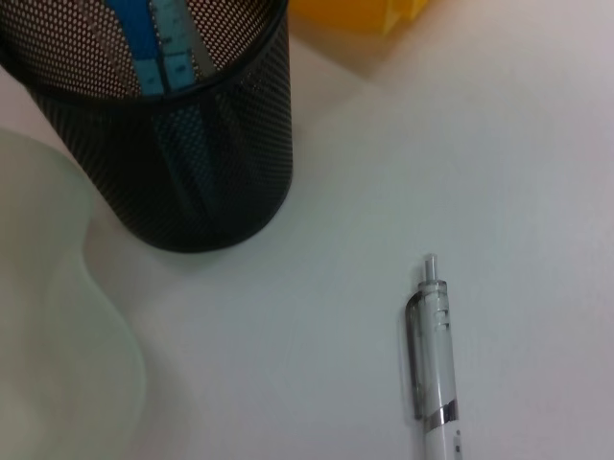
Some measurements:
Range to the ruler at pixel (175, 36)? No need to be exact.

It's 19 cm away.

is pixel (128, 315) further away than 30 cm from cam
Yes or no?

no

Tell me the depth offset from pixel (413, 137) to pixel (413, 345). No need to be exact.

Approximately -4 cm.

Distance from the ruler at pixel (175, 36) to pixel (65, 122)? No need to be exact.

Approximately 5 cm.

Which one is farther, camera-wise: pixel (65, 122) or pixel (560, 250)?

Pixel (560, 250) is farther.

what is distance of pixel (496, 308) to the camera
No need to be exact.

Somewhere near 23 cm.

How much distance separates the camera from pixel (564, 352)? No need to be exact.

Estimated at 22 cm.

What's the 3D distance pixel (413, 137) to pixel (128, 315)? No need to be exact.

I get 14 cm.

